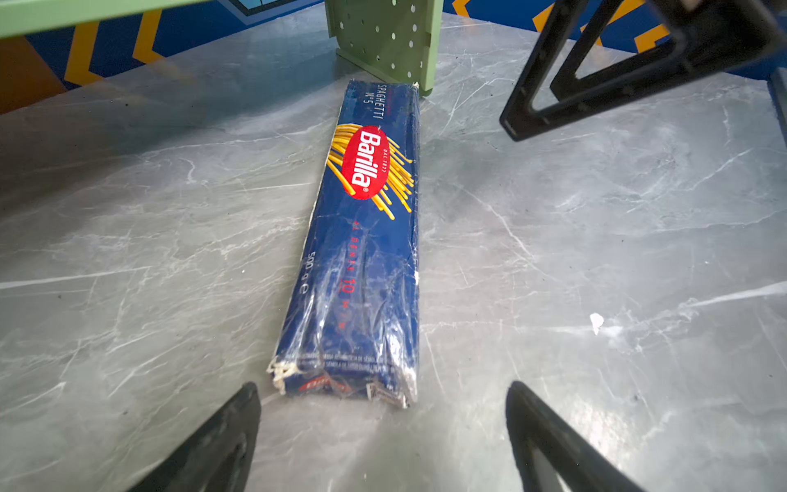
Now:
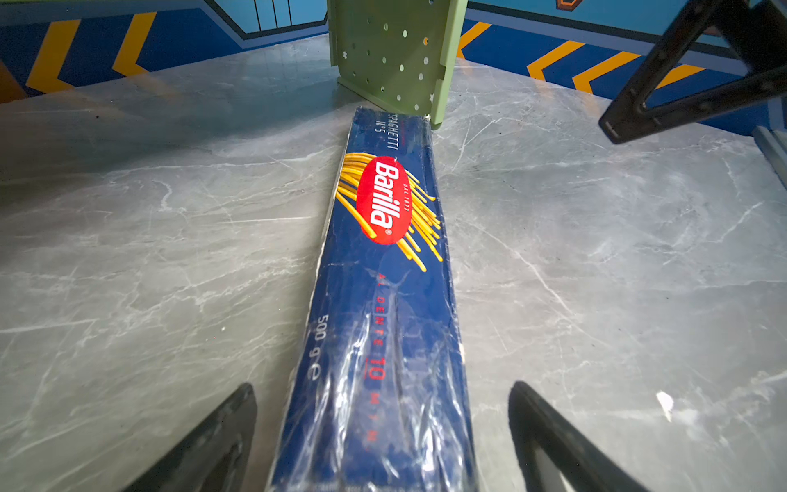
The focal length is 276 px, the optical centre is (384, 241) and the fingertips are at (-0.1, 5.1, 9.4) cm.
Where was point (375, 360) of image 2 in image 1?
[347, 280]
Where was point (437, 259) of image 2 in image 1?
[406, 210]
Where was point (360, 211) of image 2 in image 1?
[344, 174]
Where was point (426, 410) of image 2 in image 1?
[380, 310]
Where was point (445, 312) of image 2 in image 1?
[407, 249]
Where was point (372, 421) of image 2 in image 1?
[343, 317]
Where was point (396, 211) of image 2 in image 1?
[374, 173]
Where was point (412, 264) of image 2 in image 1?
[382, 214]
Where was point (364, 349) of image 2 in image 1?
[340, 273]
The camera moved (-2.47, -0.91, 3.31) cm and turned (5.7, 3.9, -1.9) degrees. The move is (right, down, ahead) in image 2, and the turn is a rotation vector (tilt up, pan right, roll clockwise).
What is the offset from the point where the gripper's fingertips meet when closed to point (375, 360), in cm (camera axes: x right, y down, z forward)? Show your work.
In image 1: (347, 280)
Lens distortion: small
Without the rotation = (347, 280) rotated by (-5.7, -3.9, 1.9) degrees = (325, 308)
Shift in y = 308 - 360 = -52 px
Pixels from centre = 308 - 241 = 67 px
Depth = (focal length * move down - pixels from centre * move ahead) / shift = (276 * (-0.91) - 67 * 3.31) / (-52) = (-251.16 - 221.77) / (-52) = -472.93 / (-52) = 9.1 cm
Right of the camera: about -0.3 cm
Down from the camera: about 3.7 cm
From the fingertips = (right, down, depth) - fingertips = (-0.3, 3.7, 9.1) - (-0.1, 5.1, 9.4) = (-0.2, -1.4, -0.3) cm
If I closed now, would that point be between the fingertips? maybe
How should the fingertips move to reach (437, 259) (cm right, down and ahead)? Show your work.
In image 1: (406, 210)
Lens distortion: small
Without the rotation = (406, 210) rotated by (-5.7, -3.9, 1.9) degrees = (388, 238)
Shift in x = 388 - 437 = -49 px
Pixels from centre = 388 - 384 = 4 px
Depth = (focal length * move right - pixels from centre * move ahead) / shift = (276 * (-2.47) - 4 * 3.31) / (-49) = (-681.72 - 13.24) / (-49) = -694.96 / (-49) = 14.2 cm
Right of the camera = (x - centre x) * depth / focal length = (437 - 384) * 14.2 / 276 = 2.7 cm
Down from the camera = (y - centre y) * depth / focal length = (259 - 241) * 14.2 / 276 = 0.9 cm
From the fingertips = (right, down, depth) - fingertips = (2.7, 0.9, 14.2) - (-0.1, 5.1, 9.4) = (2.8, -4.2, 4.8) cm
If I closed now, would that point be between the fingertips? no
